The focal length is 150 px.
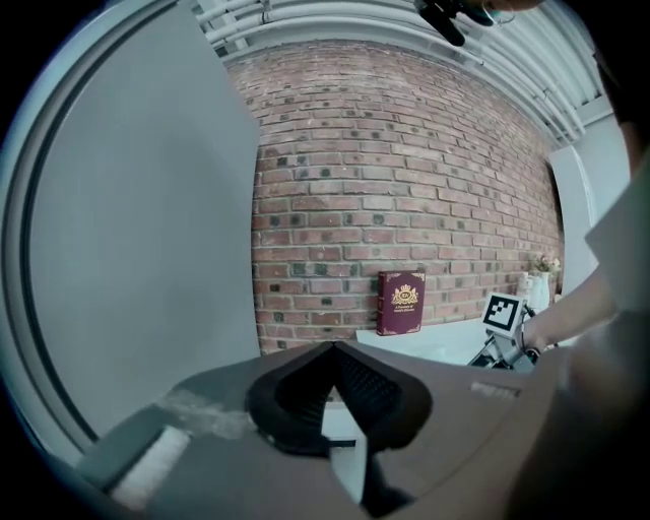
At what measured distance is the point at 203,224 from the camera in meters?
0.251

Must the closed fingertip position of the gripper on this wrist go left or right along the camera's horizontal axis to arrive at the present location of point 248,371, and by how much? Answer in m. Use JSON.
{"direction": "left", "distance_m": 0.046}

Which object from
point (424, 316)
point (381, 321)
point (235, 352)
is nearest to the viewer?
point (235, 352)

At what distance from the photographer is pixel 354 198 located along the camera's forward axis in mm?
504

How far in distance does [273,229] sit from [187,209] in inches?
12.67

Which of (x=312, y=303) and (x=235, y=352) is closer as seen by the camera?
(x=235, y=352)

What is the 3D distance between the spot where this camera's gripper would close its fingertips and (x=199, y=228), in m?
0.308

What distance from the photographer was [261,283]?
1.737 feet

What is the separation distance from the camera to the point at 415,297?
0.465 metres

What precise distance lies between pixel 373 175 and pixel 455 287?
54.4cm

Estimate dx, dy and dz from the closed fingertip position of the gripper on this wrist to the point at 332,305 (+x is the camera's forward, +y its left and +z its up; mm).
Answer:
(414, -11, -99)

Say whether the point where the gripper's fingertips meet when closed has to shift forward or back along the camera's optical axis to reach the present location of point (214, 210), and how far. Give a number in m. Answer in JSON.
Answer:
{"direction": "forward", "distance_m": 0.170}

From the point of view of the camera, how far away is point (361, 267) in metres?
0.516

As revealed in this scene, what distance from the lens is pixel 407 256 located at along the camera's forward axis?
507 millimetres

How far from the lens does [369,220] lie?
507 millimetres

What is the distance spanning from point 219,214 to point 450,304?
0.818m

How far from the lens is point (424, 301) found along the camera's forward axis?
0.512 metres

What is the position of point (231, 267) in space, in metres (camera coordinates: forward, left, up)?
(0.352, 0.244, -0.015)

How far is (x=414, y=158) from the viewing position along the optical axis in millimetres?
484

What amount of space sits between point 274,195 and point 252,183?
9.5 cm

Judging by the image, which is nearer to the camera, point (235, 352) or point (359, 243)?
point (235, 352)

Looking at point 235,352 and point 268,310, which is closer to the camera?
point 235,352

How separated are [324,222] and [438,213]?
43.4 cm

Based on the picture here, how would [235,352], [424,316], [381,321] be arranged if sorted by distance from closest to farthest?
[235,352], [381,321], [424,316]

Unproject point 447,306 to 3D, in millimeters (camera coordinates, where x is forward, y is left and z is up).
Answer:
(509, -482, -178)

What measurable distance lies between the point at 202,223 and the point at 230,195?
4.85 inches

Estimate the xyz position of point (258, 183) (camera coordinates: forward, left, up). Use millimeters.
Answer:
(514, 260, 298)
